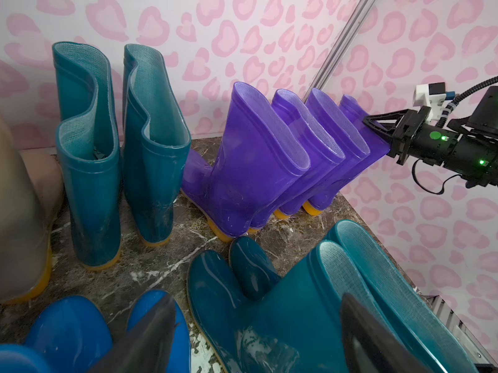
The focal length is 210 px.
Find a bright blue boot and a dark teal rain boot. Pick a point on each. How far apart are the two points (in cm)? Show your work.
Bright blue boot: pixel (69, 336), depth ≈ 25.8 cm
Dark teal rain boot: pixel (156, 131), depth ≈ 19.8 cm
Gap in the image plane ≈ 26.2 cm
Depth gap = 25.8 - 19.8 = 6.0 cm
Distance = √(gap in the image plane² + depth gap²) = √(26.2² + 6.0²) = 26.9 cm
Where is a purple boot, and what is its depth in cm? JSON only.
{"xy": [262, 161], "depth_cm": 29.4}
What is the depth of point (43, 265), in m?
0.283
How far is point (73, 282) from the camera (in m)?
0.320
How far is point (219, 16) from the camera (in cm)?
44.2
